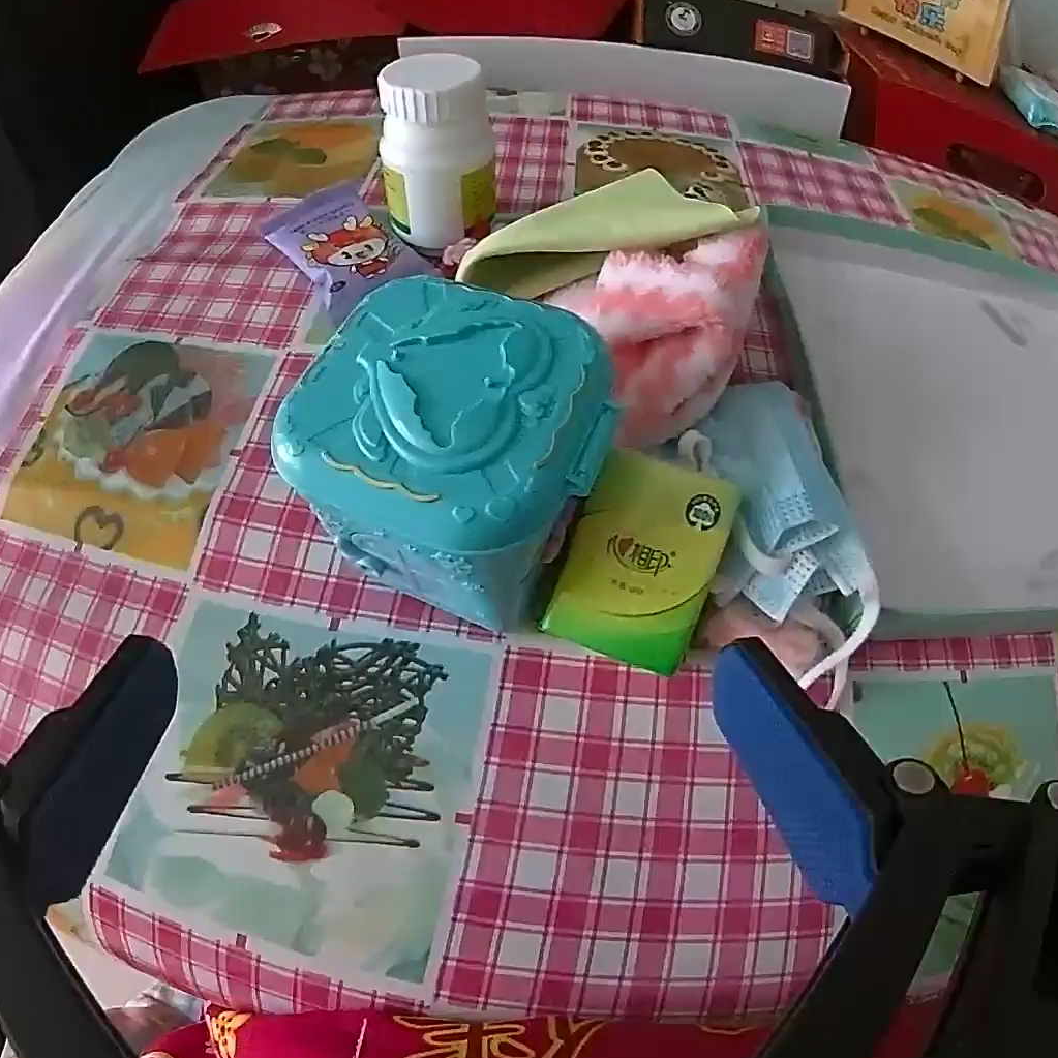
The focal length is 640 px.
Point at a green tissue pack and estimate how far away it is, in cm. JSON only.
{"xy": [638, 566], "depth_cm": 18.3}
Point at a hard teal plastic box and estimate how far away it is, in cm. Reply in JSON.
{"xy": [443, 423], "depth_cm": 15.4}
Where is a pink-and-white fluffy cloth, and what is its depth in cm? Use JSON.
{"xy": [669, 308], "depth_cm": 18.5}
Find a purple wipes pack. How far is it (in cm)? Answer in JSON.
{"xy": [338, 246], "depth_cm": 31.9}
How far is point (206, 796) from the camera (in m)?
0.181
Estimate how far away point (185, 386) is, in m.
0.285
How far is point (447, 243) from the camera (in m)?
0.317
